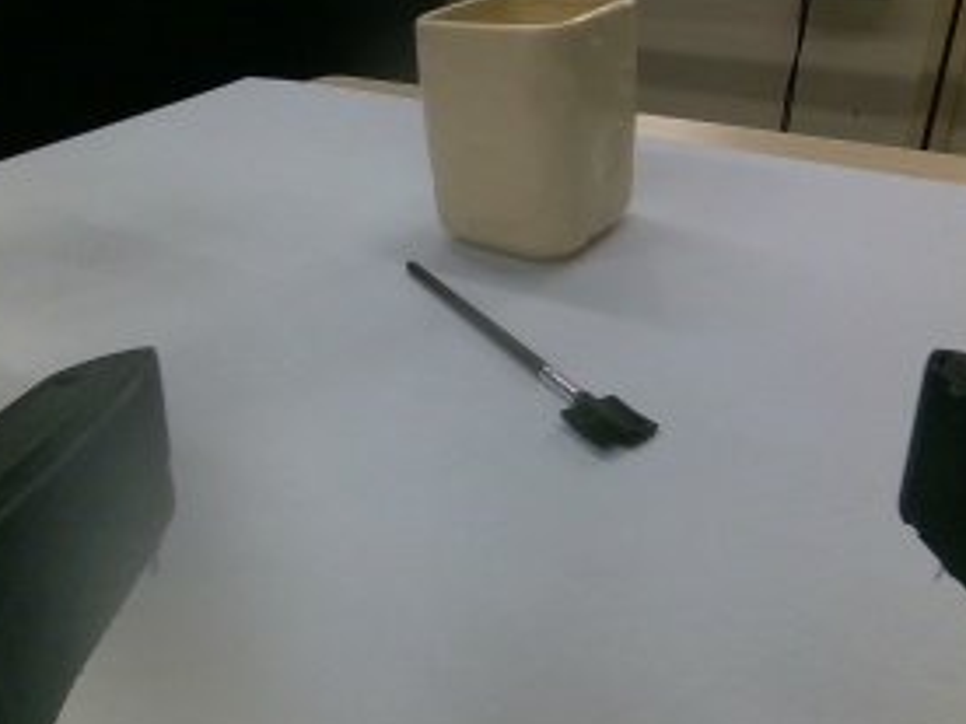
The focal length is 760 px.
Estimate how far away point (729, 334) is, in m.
0.302
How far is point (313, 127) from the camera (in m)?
0.589
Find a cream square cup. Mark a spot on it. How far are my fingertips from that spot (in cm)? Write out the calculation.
Where the fingertips would meet: at (524, 366), depth ≈ 11.2 cm
Cream square cup: at (523, 50), depth ≈ 30.8 cm
Forward = object depth − fingertip depth = 30.8 − 11.2 = 19.6 cm
Right of the fingertips ≈ 1.5 cm
Down from the fingertips ≈ -11.7 cm
Distance = √(forward² + right² + down²) = √(19.6² + 1.5² + (-11.7)²) = 22.9 cm
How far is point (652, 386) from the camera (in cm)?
27.8
